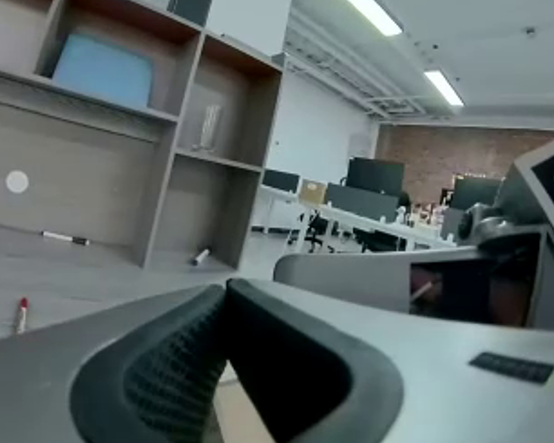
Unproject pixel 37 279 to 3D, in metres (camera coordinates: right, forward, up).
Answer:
(-0.385, 0.361, -0.123)

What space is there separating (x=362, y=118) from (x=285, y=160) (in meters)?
2.004

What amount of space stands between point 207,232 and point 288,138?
11.714 ft

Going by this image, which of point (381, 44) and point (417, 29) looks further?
point (381, 44)

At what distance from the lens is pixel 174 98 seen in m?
0.537

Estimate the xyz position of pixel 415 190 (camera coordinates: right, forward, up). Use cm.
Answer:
(245.2, 476.6, 44.9)

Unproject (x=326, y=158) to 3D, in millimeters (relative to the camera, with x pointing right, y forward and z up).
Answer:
(875, 4663, 1056)

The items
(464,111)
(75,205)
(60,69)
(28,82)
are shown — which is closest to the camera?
(28,82)

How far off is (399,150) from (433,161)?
0.669 meters

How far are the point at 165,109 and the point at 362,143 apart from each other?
5.082 metres

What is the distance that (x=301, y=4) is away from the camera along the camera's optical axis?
229.9cm

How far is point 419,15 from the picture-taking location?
218.7 centimetres

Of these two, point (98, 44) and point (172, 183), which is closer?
point (98, 44)

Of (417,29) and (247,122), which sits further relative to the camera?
(417,29)

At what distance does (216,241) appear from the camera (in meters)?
0.807

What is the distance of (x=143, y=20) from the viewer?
0.435 meters

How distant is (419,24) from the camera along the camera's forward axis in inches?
92.14

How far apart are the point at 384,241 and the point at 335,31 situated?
247.3 centimetres

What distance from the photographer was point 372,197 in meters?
2.598

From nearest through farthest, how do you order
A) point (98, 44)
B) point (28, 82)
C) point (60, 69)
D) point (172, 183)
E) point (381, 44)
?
point (28, 82) → point (60, 69) → point (98, 44) → point (172, 183) → point (381, 44)

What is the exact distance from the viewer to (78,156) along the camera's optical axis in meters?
0.503

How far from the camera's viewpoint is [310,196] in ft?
9.966

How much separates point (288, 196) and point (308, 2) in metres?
2.169
